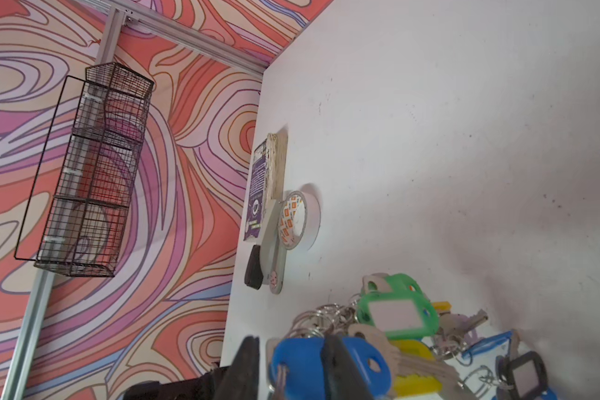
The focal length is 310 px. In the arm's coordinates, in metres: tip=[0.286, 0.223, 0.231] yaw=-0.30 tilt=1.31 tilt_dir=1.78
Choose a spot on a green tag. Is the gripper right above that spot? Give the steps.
Green tag: at (396, 307)
Going straight down, the gripper lands at: (597, 359)
Error right in the picture: about -0.021 m
Error up in the picture: about 0.020 m
Picture right, in the arm's axes = (cos(yaw), sin(yaw)) = (cos(-0.30), sin(-0.30)) = (0.955, -0.296)
Picture up, in the arm's axes = (-sin(yaw), cos(yaw)) = (0.296, 0.955)
Move = error right * picture right + error up * picture up = -0.021 * (0.955, -0.296) + 0.020 * (0.296, 0.955) = (-0.014, 0.025) m
Target = tip + move = (0.286, 0.223) + (-0.014, 0.025) = (0.272, 0.248) m
Length of the move = sqrt((-0.014)^2 + 0.025^2) = 0.029 m
Lined up (within 0.02 m)? 0.029 >= 0.02, so no
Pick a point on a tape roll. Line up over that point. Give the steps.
Tape roll: at (300, 211)
Going straight down, the gripper lands at: (597, 359)
Error right in the picture: about -0.295 m
Error up in the picture: about 0.204 m
Picture right, in the arm's axes = (cos(yaw), sin(yaw)) = (cos(-0.30), sin(-0.30)) = (0.955, -0.296)
Picture up, in the arm's axes = (-sin(yaw), cos(yaw)) = (0.296, 0.955)
Move = error right * picture right + error up * picture up = -0.295 * (0.955, -0.296) + 0.204 * (0.296, 0.955) = (-0.221, 0.282) m
Target = tip + move = (0.286, 0.223) + (-0.221, 0.282) = (0.065, 0.505) m
Length of the move = sqrt((-0.221)^2 + 0.282^2) = 0.358 m
Already lined up (within 0.02 m)? 0.358 >= 0.02, so no
